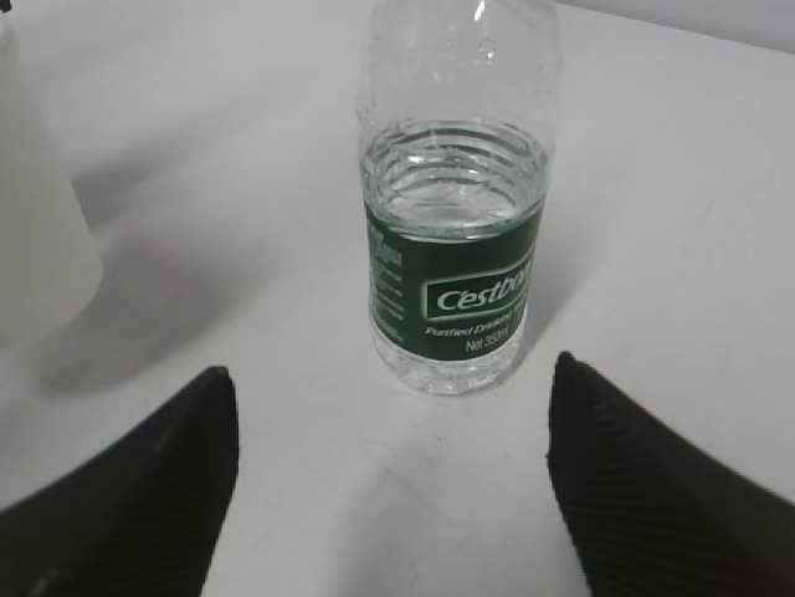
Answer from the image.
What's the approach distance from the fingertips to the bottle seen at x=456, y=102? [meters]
approx. 0.293 meters
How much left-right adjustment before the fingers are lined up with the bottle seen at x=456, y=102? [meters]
0.044 meters to the right
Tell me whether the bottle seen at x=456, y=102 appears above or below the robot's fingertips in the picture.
above
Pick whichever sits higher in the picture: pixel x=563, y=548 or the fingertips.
the fingertips
